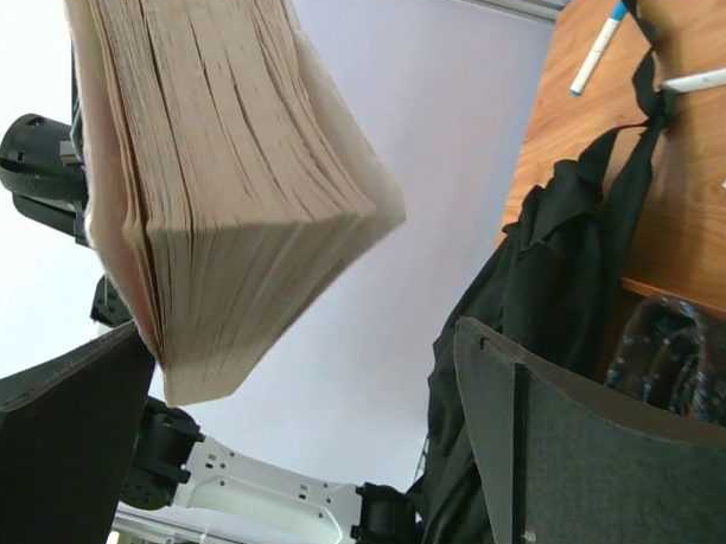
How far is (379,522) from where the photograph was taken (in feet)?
1.824

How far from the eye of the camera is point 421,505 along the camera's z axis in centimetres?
57.2

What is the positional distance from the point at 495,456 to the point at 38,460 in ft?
0.302

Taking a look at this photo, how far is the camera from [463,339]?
143 mm

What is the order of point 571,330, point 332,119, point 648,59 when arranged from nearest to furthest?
point 332,119, point 571,330, point 648,59

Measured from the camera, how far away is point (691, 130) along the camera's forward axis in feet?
1.387

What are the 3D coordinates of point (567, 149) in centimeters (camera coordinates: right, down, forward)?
(25.2, -15.2, 64.8)

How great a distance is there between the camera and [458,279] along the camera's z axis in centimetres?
87.5

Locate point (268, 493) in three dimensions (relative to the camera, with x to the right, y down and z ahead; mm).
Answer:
(-99, 231, 527)

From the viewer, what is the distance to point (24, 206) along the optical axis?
1.089 feet

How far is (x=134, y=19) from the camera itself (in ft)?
0.311

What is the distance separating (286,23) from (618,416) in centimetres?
9.7

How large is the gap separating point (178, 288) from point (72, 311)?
83.2cm

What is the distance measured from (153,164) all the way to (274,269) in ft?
0.100

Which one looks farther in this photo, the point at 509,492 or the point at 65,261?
the point at 65,261

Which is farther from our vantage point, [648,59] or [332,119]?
[648,59]

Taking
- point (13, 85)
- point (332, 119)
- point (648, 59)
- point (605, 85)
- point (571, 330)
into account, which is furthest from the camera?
point (13, 85)

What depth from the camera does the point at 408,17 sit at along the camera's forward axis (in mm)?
837

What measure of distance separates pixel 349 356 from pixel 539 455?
0.795 meters

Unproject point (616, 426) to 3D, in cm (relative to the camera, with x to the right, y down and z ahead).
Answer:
(3.6, 2.2, 7.5)

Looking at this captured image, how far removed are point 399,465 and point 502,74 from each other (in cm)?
68.6

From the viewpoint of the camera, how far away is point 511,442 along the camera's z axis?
0.107 meters

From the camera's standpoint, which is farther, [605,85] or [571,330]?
[605,85]
